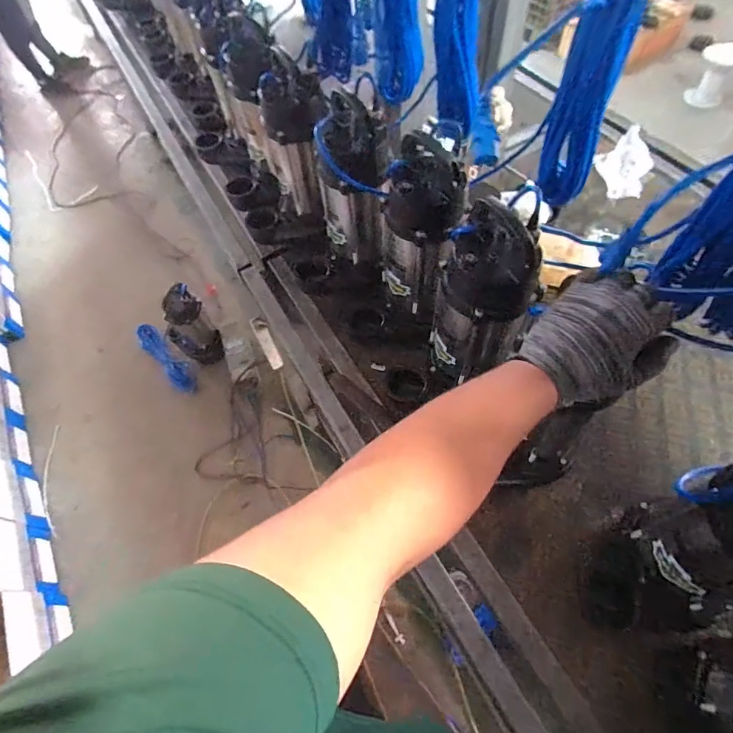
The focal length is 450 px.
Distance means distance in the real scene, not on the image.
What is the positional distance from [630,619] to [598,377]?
385 millimetres

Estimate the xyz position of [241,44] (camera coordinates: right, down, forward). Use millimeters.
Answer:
(-245, -630, 874)

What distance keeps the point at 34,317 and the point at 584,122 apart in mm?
2643

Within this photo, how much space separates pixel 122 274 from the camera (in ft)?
7.864

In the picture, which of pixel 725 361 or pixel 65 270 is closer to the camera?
pixel 725 361

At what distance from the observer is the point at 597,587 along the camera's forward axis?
63.5cm

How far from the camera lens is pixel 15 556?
1326 mm

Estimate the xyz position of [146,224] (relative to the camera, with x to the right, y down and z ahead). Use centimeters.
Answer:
(-116.3, -74.9, 236.0)

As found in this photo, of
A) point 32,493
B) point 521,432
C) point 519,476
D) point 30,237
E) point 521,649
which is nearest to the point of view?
point 521,432

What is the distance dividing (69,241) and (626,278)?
271.6 centimetres

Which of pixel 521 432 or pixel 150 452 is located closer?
pixel 521 432

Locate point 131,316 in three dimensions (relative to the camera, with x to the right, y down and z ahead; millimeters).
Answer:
(-1254, -266, 2377)

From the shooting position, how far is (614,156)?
1100mm

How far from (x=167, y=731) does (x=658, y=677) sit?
631 mm

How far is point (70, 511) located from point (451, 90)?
1682 mm

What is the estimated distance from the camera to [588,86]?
499 millimetres

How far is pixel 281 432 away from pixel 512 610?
1284 mm

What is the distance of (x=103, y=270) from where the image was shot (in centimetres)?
238.3

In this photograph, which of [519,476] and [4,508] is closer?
[519,476]

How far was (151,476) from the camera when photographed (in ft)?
5.096

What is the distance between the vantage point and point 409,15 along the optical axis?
27.64 inches

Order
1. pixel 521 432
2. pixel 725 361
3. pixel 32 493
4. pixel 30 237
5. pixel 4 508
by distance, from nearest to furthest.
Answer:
pixel 521 432 < pixel 725 361 < pixel 4 508 < pixel 32 493 < pixel 30 237

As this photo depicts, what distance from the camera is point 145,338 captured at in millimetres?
1912
